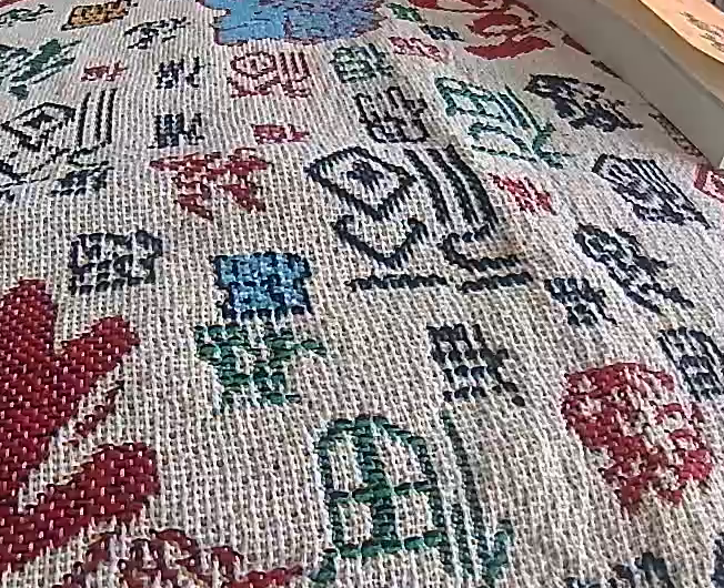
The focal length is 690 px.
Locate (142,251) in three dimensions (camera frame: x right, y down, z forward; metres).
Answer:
(-0.056, -0.012, 0.171)

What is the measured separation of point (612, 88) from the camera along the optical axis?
0.288 metres

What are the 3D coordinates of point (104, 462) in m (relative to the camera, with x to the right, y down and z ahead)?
(-0.050, 0.032, 0.125)

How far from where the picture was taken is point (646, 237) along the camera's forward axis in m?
0.203

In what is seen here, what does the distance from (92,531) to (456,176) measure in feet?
0.471

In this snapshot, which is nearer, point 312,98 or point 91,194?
point 91,194

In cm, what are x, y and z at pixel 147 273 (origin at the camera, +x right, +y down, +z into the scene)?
(-5.3, -0.6, 16.5)

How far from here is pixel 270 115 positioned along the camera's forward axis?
0.230m

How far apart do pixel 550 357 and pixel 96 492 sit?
0.106 metres

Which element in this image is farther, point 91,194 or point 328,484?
point 91,194

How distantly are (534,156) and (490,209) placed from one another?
48mm

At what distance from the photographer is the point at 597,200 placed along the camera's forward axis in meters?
0.213

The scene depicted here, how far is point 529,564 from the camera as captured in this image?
0.119 m

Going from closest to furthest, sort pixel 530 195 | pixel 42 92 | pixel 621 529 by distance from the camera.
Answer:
pixel 621 529
pixel 530 195
pixel 42 92

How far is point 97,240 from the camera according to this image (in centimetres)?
17.1

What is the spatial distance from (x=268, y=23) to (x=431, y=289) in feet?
0.601

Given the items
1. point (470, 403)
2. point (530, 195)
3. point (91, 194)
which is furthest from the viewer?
point (530, 195)

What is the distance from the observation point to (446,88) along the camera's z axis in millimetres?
252

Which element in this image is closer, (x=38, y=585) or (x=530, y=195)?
(x=38, y=585)

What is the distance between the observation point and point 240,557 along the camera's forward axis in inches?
4.49

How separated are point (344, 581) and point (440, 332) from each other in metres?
0.067

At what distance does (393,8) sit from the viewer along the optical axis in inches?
12.73

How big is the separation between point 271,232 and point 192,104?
0.084 metres
